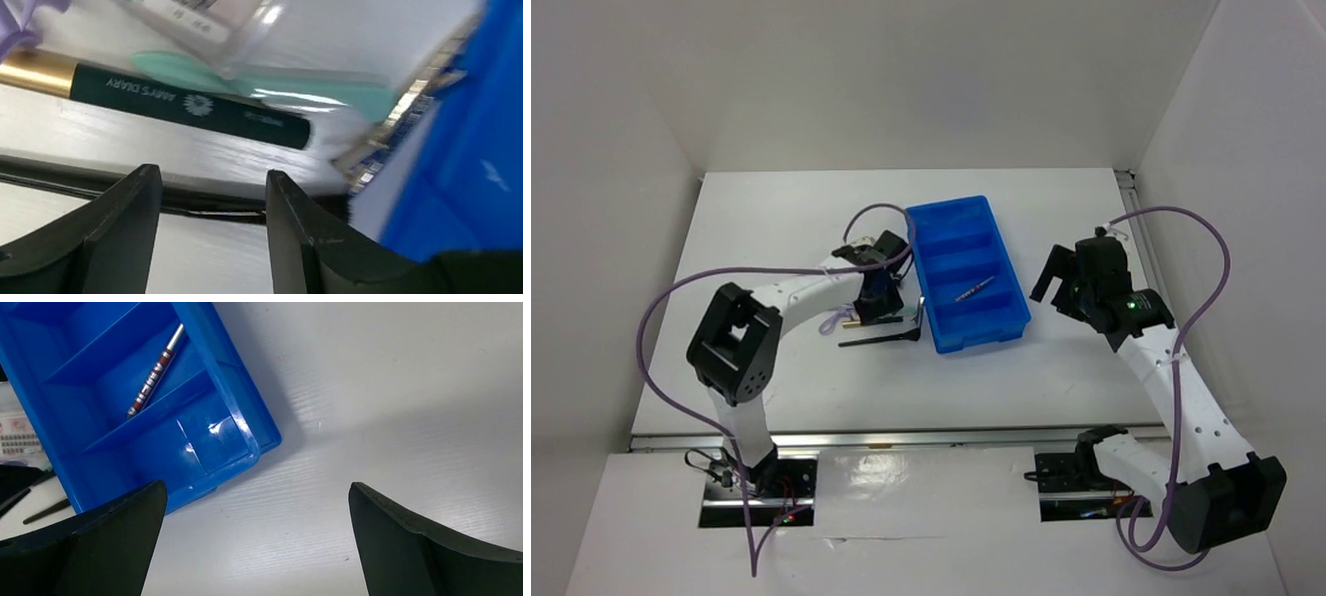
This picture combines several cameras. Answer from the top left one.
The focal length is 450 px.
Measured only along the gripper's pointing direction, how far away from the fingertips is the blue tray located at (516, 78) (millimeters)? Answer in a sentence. Along the gripper's pointing direction, the blue tray located at (516, 78) lies ahead of the fingertips by 30mm.
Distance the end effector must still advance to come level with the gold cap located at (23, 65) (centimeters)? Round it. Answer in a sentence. Along the tool axis, the gold cap located at (23, 65) sits beyond the tool tip by 3cm.
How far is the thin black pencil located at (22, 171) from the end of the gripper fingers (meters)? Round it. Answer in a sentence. Distance from the claw tips to the thin black pencil located at (22, 171) is estimated at 0.08m.
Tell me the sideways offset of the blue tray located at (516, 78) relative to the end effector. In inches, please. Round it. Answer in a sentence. The arm's lateral step to align the jaws with the blue tray located at (516, 78) is 4in right.
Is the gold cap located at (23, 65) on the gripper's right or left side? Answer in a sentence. With respect to the fingers, the gold cap located at (23, 65) is located on the left.
